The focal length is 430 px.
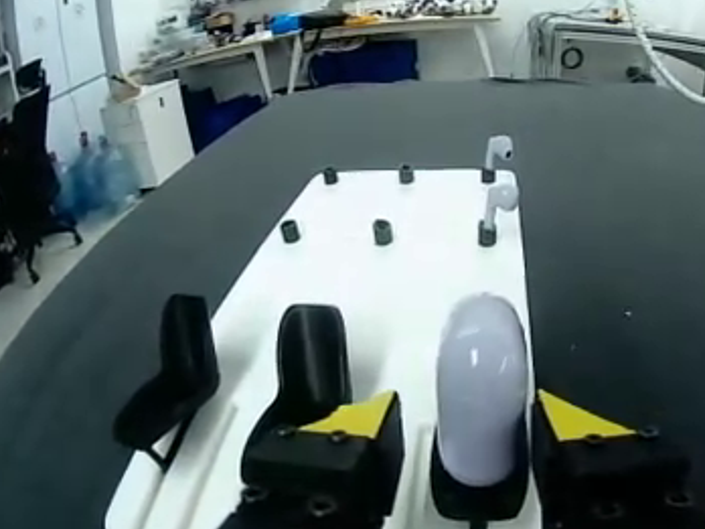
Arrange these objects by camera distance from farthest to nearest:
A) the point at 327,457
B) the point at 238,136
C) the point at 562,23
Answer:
the point at 562,23 → the point at 238,136 → the point at 327,457

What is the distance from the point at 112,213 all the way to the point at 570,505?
115.76 inches

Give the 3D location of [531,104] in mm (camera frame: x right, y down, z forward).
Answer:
(216, -201, 471)

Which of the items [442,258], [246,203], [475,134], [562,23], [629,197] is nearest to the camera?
[442,258]

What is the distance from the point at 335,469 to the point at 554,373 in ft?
0.412

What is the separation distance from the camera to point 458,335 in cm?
10.8

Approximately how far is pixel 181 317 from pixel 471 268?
0.477ft

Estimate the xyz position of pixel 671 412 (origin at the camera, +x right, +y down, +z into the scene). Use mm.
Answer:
(121, 63, 128)

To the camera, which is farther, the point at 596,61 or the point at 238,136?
the point at 596,61

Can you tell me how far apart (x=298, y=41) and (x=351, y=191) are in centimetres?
251.1

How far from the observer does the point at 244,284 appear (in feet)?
0.794

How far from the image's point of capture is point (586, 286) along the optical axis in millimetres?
199

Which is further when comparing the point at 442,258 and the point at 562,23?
the point at 562,23

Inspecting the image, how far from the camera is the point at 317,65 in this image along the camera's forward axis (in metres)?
2.655

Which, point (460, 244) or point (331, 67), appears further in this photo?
point (331, 67)

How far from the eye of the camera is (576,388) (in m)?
0.153

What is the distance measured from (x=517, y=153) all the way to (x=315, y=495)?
1.142 feet

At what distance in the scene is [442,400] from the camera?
0.349ft

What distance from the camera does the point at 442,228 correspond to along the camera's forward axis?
0.255m

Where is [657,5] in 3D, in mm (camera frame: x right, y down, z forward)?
(1924, -1774, 1926)

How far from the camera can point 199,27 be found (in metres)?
2.892

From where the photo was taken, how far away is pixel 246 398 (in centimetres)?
17.5

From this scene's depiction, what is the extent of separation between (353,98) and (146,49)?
10.900 ft
